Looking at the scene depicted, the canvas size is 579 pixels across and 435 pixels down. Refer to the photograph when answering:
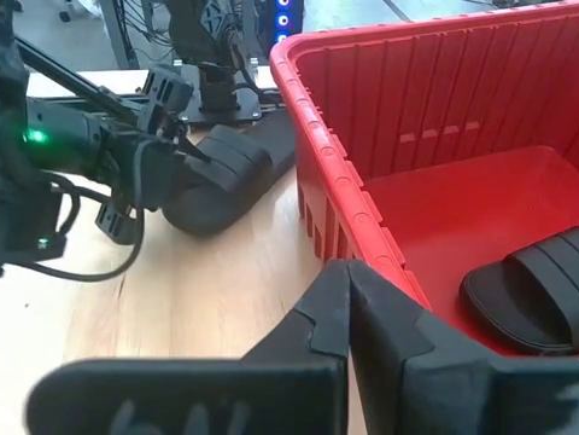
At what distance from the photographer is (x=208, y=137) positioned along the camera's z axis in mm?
506

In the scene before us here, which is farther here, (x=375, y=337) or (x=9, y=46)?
(x=9, y=46)

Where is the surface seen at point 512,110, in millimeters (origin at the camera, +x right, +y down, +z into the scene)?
(304, -146, 512)

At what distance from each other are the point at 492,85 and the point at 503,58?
0.111 feet

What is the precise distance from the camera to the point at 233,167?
0.471 meters

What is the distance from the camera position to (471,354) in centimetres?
5.7

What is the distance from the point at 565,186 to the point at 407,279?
1.501ft

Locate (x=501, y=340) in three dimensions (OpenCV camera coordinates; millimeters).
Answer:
(204, 118, 362)

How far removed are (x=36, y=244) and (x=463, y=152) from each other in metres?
0.518

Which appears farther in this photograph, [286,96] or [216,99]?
[216,99]

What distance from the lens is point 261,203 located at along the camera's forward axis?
51.6 cm

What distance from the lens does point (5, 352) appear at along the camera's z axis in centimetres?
37.7

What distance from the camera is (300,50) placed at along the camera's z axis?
39.2cm

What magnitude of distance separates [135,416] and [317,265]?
41.8 centimetres

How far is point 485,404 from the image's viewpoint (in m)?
0.037

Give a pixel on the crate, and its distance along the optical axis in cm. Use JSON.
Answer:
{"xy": [471, 199], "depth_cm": 50.6}

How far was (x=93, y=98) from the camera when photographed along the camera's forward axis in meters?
0.584

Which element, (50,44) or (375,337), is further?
(50,44)
